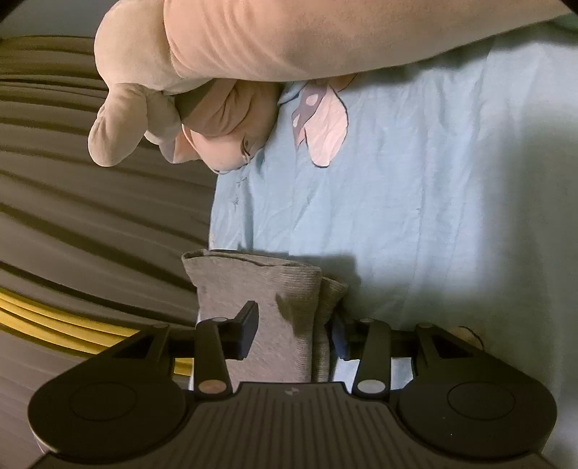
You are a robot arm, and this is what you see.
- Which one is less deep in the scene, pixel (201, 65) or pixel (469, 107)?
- Pixel (469, 107).
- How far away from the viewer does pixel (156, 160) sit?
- 117.2 cm.
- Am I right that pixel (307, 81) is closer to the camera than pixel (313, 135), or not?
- No.
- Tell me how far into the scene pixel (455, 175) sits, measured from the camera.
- 10.9 cm.
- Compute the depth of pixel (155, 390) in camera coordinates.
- 5.1 cm.
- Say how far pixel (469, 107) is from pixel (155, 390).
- 16.9 cm.
